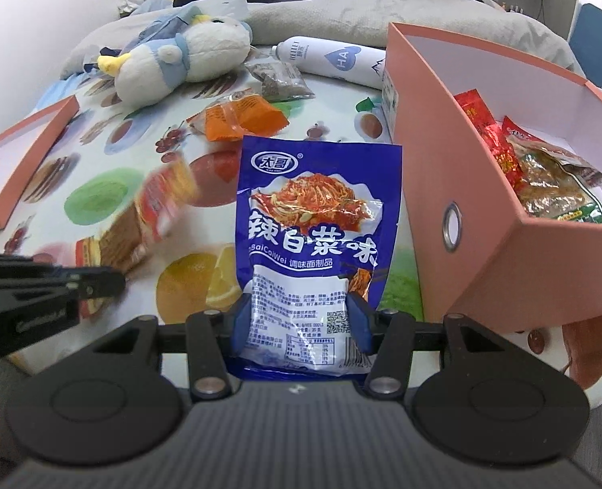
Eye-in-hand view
Is the grey-brown packet at column 279, row 80 nearer than 20 inches to the camera or not? Reply YES or NO.
YES
Tell me the distance between the camera and the white bottle at column 334, row 60. Tell me briefly.
That's 14.0 inches.
Check: the surface at column 73, row 165 nearer than 9 inches to camera? Reply YES or NO.
NO
Compute the depth of the pink box at column 474, row 181 in camera coordinates. Tell me briefly.
I'd estimate 4.5 inches.
Which sits closer to the camera, the plush toy at column 181, row 64 or the blue snack bag at column 310, row 221, in this frame? Tell me briefly.
The blue snack bag, I think.
Which one is closer up, the surface at column 266, row 95 or the surface at column 163, row 244? Tell me briefly.
The surface at column 163, row 244 is closest.
How far off is the orange packet at column 241, row 118 from whoever took this picture? Tell me briefly.
About 11.9 inches from the camera.
